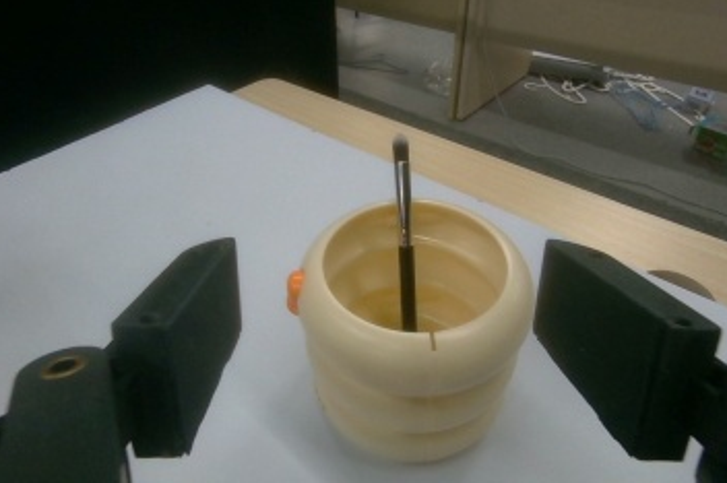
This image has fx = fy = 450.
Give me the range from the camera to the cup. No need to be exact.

Around 17 centimeters

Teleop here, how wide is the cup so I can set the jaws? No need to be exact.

Around 11 centimeters

